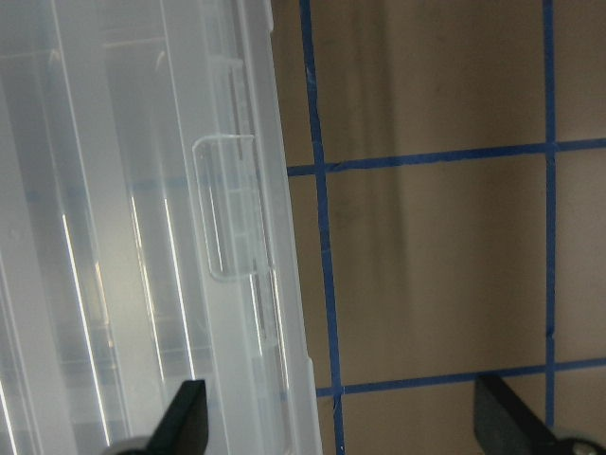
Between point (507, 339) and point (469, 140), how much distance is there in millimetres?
219

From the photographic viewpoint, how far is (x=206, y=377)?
0.401m

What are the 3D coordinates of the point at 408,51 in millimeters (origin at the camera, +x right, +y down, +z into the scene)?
(100, -170, 426)

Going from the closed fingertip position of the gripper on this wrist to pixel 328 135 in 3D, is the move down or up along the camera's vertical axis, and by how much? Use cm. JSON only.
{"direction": "up", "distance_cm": 14.9}

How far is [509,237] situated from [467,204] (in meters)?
0.059

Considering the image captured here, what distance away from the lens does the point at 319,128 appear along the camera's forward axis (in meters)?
0.435

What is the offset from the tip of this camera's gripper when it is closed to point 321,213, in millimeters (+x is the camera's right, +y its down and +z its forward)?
(5, -72, 288)

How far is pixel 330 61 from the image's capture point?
0.425m

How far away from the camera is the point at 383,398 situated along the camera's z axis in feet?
1.583

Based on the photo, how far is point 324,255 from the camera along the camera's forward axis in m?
0.455

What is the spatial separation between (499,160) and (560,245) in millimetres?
113

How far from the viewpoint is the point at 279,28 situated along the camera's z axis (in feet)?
1.372

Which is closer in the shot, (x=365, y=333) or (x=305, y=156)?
(x=305, y=156)

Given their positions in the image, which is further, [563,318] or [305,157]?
[563,318]

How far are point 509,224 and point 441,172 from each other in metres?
0.092

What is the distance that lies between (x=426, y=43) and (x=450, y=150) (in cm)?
10.6

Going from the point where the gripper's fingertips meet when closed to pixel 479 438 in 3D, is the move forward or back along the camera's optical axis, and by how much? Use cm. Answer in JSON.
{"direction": "back", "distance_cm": 1.9}

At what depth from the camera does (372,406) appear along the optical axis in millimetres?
483

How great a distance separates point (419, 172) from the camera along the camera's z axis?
44.5 centimetres

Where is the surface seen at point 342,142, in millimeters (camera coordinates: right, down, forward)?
(37, -84, 438)

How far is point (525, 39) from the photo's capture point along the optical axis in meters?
0.428

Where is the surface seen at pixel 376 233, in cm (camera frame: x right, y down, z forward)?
(7.3, 0.6, 45.4)

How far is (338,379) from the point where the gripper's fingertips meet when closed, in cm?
33.6

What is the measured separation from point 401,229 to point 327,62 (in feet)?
0.596
